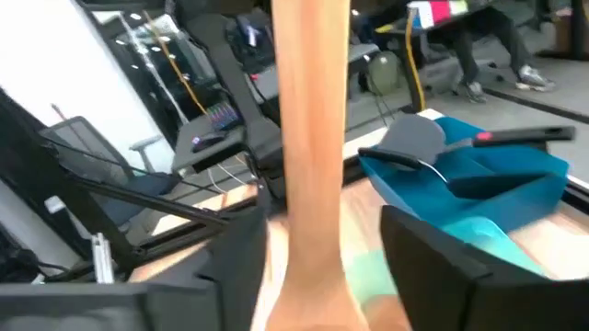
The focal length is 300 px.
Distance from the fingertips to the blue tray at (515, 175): 0.36 m.
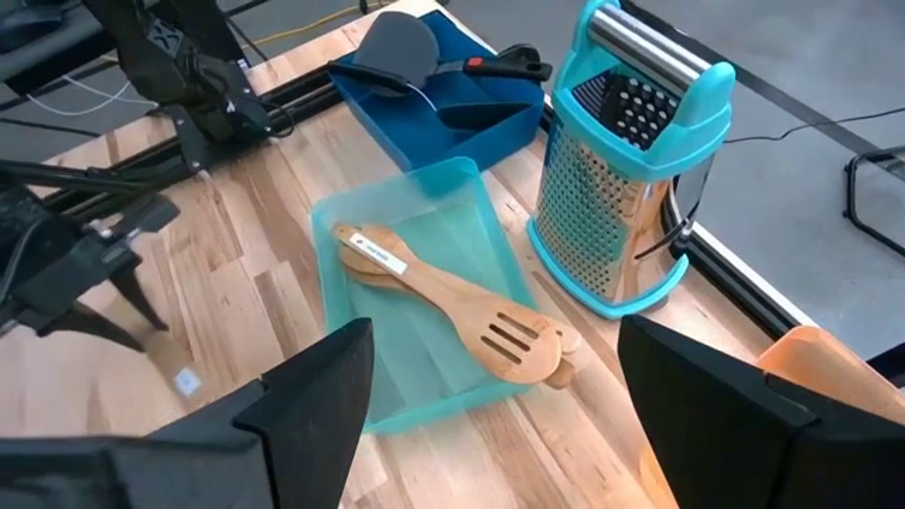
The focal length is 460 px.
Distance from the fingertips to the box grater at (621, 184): 0.25 m.
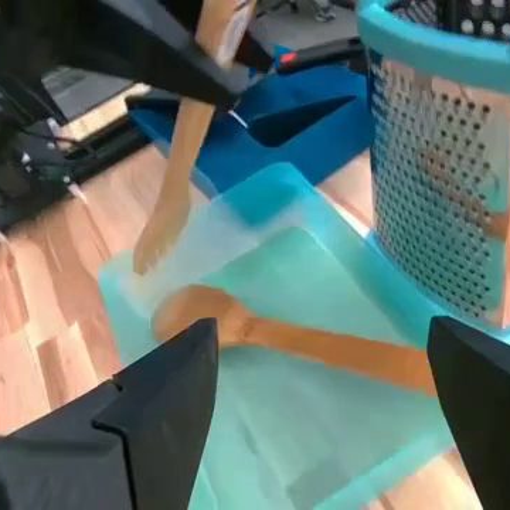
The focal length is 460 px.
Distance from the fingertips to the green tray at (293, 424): 0.23 m.
